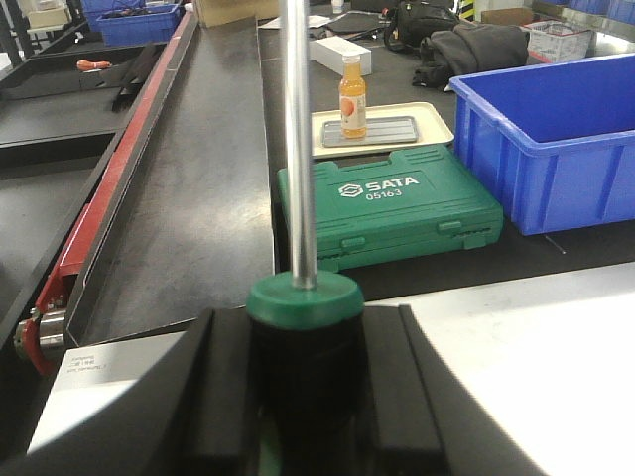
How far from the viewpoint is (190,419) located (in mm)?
79

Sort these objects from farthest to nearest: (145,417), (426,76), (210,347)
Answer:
(426,76), (210,347), (145,417)

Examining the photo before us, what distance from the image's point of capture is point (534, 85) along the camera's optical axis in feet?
3.318

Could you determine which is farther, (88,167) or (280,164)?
(88,167)

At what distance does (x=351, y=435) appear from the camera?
0.107 metres

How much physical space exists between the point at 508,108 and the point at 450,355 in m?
0.588

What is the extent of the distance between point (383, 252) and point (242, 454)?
720mm

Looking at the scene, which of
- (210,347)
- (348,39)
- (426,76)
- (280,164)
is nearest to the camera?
(210,347)

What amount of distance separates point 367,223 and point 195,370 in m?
0.691

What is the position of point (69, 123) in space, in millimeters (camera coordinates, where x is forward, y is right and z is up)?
(1797, -857, 336)

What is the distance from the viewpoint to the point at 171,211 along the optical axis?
3.138 ft

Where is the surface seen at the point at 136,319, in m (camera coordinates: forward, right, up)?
(0.709, -0.244, -0.150)

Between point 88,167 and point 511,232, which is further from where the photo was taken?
point 88,167

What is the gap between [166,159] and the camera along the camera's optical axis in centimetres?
116.6

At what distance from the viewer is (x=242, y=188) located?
0.994 metres

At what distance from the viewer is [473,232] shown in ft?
2.568

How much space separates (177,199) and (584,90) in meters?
0.872

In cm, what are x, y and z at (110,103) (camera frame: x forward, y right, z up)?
(193.4, -76.5, 44.0)

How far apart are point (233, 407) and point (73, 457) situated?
0.026m

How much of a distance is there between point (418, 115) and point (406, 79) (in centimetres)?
30.4

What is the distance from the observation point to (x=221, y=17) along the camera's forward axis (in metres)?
2.427

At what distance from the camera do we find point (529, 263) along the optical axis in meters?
0.793

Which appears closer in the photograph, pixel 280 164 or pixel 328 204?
pixel 328 204
